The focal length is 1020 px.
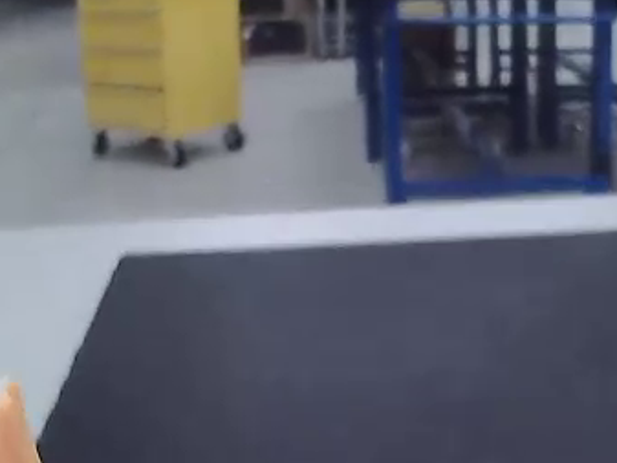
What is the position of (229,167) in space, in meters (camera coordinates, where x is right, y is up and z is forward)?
(-0.364, 0.293, 4.625)

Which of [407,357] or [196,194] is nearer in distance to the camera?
[407,357]

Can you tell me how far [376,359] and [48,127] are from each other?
5296mm

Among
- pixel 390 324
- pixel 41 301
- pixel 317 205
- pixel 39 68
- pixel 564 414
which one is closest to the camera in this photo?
pixel 564 414

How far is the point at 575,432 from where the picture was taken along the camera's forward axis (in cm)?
61.7

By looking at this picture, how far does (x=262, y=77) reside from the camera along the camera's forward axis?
6.86 metres

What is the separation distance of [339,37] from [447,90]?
9.274 ft

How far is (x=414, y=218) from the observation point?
1074 millimetres

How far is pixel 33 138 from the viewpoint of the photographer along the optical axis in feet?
18.03

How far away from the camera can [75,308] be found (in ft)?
2.88

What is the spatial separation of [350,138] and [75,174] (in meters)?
1.38

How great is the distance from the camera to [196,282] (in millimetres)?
922

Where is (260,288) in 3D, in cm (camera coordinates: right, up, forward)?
(-4.3, -5.0, 89.9)

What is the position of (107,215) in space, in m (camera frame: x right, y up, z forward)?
(-0.825, 0.067, 4.029)

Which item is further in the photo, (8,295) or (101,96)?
(101,96)

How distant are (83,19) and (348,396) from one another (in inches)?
176.21

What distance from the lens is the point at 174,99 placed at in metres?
4.64

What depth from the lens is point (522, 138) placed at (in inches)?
173.89

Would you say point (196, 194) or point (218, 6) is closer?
point (196, 194)

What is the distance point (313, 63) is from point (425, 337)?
6.69 meters

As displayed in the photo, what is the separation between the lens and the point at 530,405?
65.9cm

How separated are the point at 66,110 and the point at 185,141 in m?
1.38

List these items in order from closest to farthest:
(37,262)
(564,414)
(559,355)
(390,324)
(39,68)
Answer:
(564,414) < (559,355) < (390,324) < (37,262) < (39,68)
